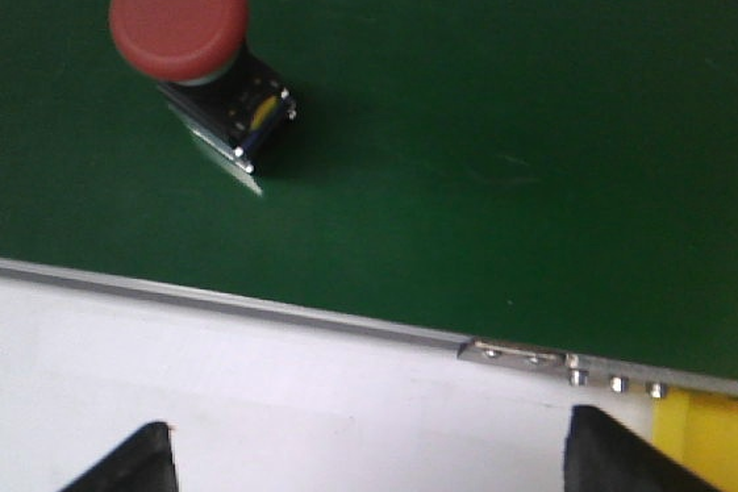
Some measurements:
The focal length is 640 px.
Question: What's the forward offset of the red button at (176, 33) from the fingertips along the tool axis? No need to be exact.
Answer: Approx. 8 cm.

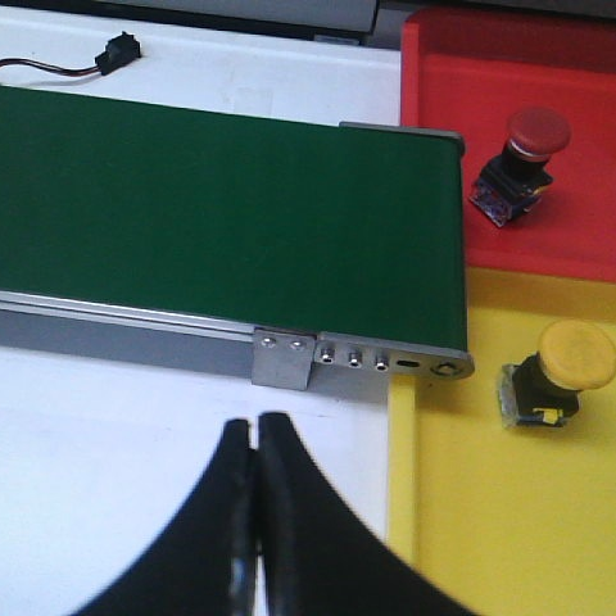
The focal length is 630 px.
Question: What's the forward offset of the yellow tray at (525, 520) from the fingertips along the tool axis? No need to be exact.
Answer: Approx. 17 cm.

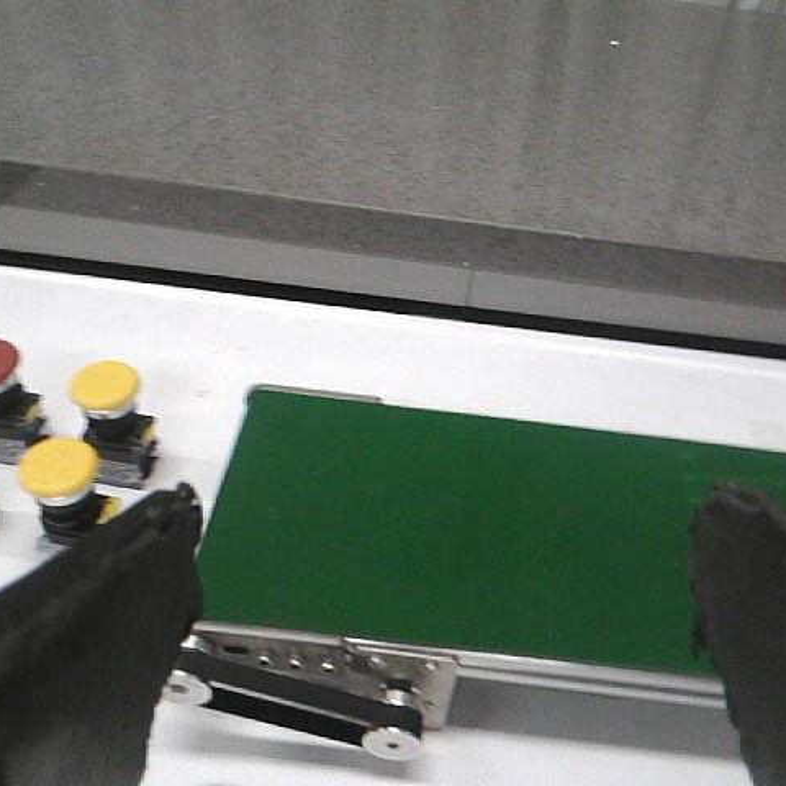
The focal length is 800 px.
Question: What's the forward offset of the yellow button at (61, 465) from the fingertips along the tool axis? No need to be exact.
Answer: Approx. 27 cm.

